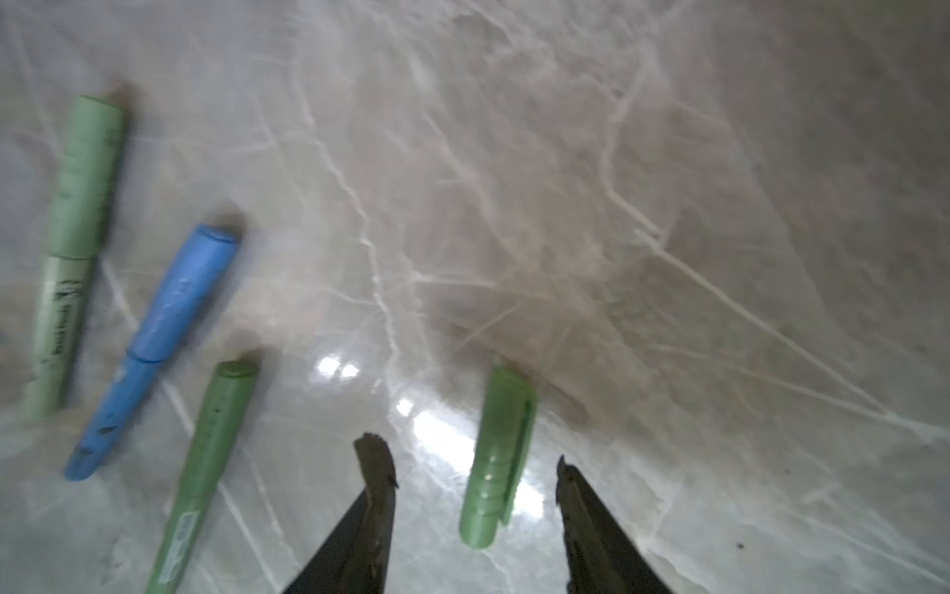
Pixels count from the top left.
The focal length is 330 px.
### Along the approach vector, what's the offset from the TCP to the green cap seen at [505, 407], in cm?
The green cap seen at [505, 407]: 1.8cm.

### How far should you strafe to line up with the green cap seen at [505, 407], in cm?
Roughly 1.1cm to the right for the green cap seen at [505, 407].

